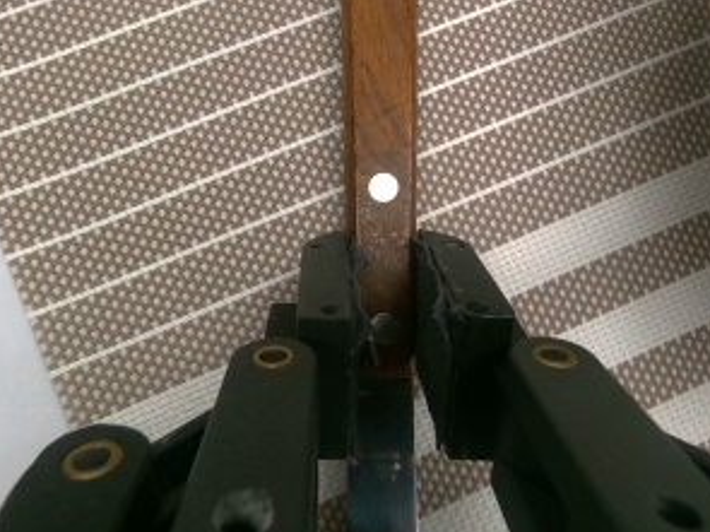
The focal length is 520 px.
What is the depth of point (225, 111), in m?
0.11
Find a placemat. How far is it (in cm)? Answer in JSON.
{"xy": [143, 95], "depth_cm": 11.3}
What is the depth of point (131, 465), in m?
0.06
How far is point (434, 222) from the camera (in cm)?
11.4
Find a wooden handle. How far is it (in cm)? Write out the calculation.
Pixel: (388, 258)
Opposite edges: (347, 179), (415, 179)
Size in the image = 415 - 347 = 68 px
True size ≈ 1.2 cm
Depth = focal length * true size / size in the image = 520 * 1.2 / 68 = 9.2 cm
